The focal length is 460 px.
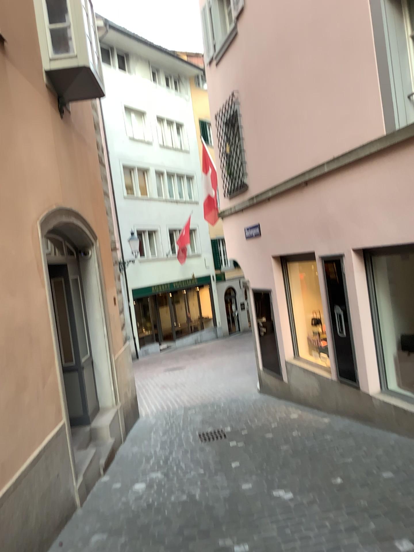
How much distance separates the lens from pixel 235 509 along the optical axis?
3.82 metres

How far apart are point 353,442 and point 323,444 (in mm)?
319

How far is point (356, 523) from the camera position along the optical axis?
3.24 m

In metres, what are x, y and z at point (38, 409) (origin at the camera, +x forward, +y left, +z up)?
(3.63, 1.34, -1.07)

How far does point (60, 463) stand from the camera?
13.0ft

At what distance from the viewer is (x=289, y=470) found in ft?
14.7

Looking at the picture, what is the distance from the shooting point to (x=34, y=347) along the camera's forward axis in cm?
367

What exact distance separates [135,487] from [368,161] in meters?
4.06

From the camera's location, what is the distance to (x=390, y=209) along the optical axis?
4.63 metres

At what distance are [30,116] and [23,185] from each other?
780 millimetres

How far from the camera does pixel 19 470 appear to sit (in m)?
3.05

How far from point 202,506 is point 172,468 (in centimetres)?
110

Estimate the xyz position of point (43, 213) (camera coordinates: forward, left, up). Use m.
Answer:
(4.43, 1.59, 0.59)

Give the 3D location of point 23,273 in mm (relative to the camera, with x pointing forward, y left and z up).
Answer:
(3660, 1466, 4)

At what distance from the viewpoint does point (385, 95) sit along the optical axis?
4512 millimetres

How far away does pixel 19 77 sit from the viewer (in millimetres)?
4098
